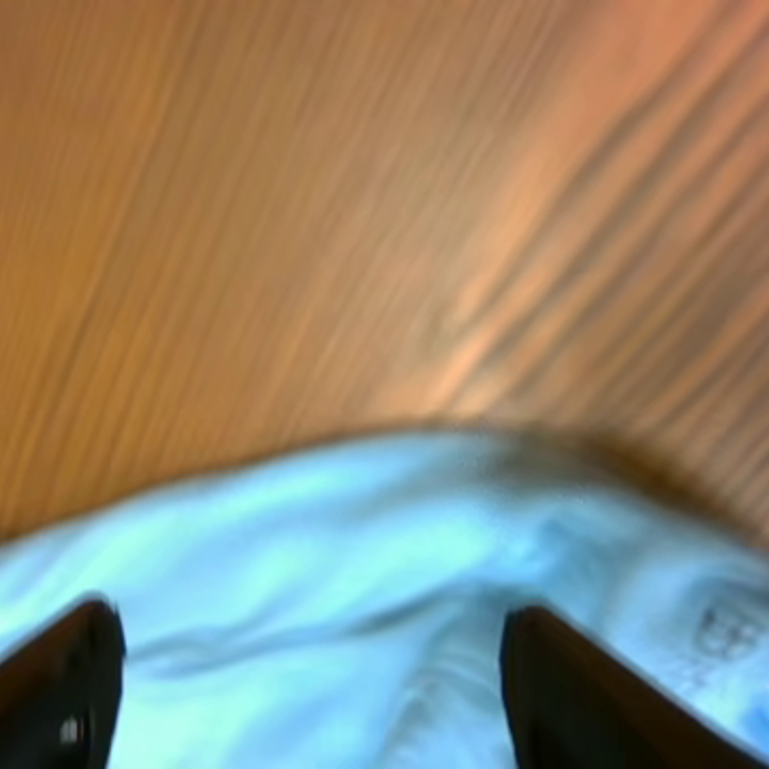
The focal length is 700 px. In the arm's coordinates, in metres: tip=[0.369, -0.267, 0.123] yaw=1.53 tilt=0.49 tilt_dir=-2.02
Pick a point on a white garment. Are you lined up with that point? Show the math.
White garment: at (312, 575)
Going straight down, the gripper lands at: (498, 409)
Error right in the picture: about -0.061 m
Error up in the picture: about -0.070 m
Picture right, in the arm's axes = (cos(yaw), sin(yaw)) = (cos(1.53), sin(1.53)) = (0.041, 0.999)
Picture up, in the arm's axes = (-sin(yaw), cos(yaw)) = (-0.999, 0.041)
Move = error right * picture right + error up * picture up = -0.061 * (0.041, 0.999) + (-0.070) * (-0.999, 0.041) = (0.067, -0.064) m
Target = tip + move = (0.369, -0.267) + (0.067, -0.064) = (0.436, -0.331) m
Length of the move = sqrt(0.067^2 + (-0.064)^2) = 0.093 m
Lined up (within 0.02 m)? 0.093 >= 0.02, so no
